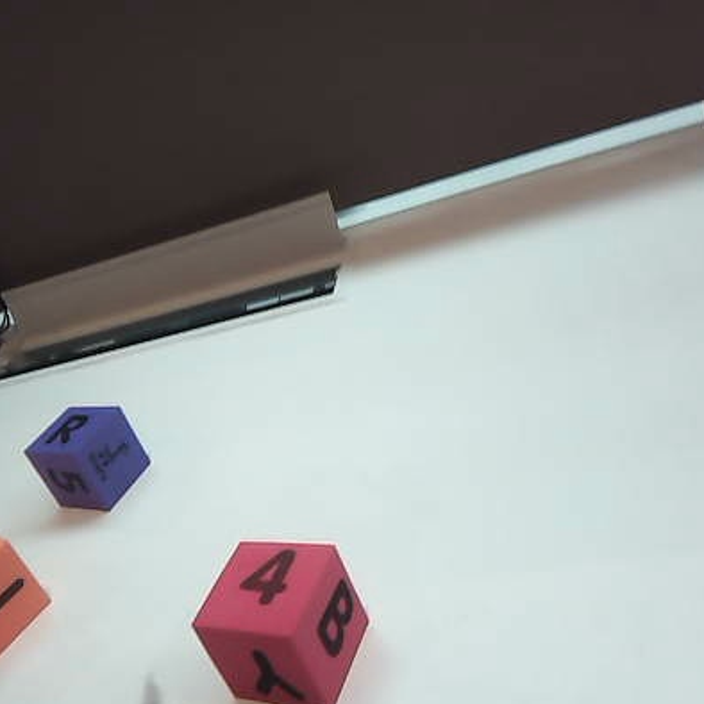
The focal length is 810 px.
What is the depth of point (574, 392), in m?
0.452
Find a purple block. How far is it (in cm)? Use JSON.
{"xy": [86, 456], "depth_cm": 52.0}
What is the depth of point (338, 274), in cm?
70.5
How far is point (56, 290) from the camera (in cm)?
84.5
